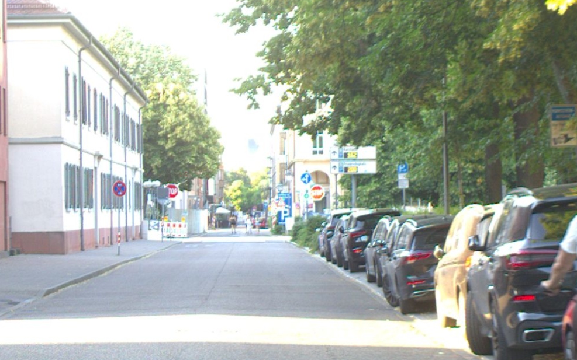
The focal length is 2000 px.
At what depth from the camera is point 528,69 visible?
35937mm

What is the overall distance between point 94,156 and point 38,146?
19.3 feet

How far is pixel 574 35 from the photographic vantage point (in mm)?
32229

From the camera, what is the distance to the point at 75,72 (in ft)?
231

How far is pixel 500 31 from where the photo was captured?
3552 centimetres

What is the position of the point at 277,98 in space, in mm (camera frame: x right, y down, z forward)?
(-296, -2098, 52256)

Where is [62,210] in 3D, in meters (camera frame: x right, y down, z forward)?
(-7.94, 1.05, 70.25)

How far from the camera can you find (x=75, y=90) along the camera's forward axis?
70.4m

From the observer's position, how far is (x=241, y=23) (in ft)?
162

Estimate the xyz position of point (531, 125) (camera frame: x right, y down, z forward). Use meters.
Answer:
(5.88, -1.32, 48.86)

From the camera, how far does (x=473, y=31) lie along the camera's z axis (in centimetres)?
3481

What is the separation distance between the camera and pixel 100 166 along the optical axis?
79291 millimetres

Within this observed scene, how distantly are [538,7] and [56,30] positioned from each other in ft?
137

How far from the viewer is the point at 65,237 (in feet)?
230

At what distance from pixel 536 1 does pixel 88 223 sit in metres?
44.0
